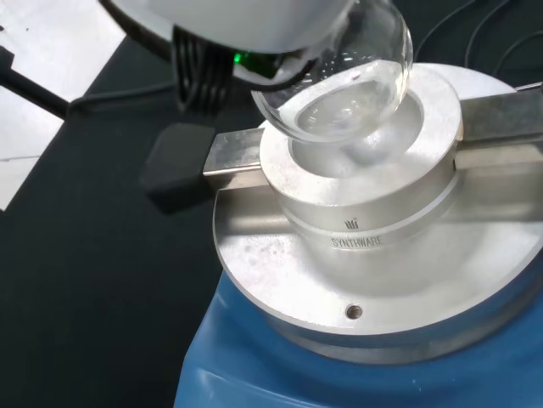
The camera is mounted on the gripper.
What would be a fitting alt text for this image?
A clear glass flask at the hollow of a silver metal holder on a blue-based piece of lab equipment.

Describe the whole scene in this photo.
A round-bottomed glass flask is at the hollow of a silver metal block, which rests on a round metal plate above a blue base. Part of a white device with a small green light and dark parts shows at the top. A black surface and some dark cables are visible around the equipment.

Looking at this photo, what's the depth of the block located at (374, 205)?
7.0 inches

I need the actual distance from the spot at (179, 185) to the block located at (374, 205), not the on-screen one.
3.4 inches

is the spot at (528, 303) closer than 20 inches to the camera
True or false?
true

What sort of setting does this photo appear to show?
It looks like a laboratory workspace with a black work surface.

